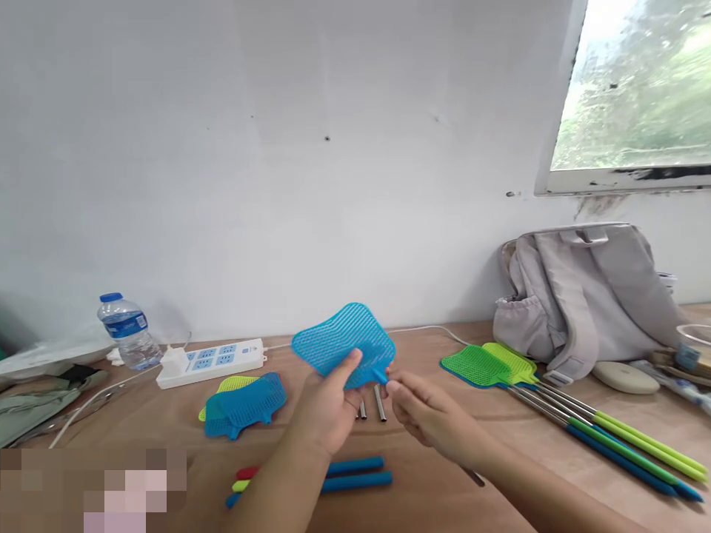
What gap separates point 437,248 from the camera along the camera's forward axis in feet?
1.972

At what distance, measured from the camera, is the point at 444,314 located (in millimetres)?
650

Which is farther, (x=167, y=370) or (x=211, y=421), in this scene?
(x=167, y=370)

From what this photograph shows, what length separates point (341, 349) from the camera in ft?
0.850

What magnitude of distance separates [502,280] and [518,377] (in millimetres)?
319

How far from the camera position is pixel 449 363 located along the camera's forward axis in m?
0.494

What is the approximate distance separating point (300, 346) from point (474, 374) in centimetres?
38.6

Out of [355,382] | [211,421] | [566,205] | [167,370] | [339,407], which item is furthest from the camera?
[566,205]

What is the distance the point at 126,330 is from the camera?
1.594ft

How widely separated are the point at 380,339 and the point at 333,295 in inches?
13.41

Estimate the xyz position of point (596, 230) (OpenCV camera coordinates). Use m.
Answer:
(0.499, -0.099, 0.508)

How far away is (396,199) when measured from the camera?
543mm

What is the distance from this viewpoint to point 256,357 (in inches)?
20.34

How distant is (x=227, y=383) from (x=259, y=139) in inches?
25.03

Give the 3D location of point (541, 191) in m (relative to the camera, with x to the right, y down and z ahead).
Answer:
(0.457, -0.245, 0.601)

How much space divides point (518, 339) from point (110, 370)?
89.7 centimetres

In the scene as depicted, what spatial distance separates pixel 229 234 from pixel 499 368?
0.670 metres

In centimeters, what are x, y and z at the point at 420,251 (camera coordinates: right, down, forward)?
(16.2, -5.0, 60.1)

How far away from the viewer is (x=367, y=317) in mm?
287

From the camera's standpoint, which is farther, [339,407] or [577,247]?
[577,247]

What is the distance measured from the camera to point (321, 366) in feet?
0.811

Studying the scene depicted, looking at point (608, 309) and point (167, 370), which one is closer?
point (167, 370)

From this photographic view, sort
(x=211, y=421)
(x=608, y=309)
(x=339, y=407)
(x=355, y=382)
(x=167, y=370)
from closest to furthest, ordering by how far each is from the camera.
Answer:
1. (x=339, y=407)
2. (x=355, y=382)
3. (x=211, y=421)
4. (x=167, y=370)
5. (x=608, y=309)
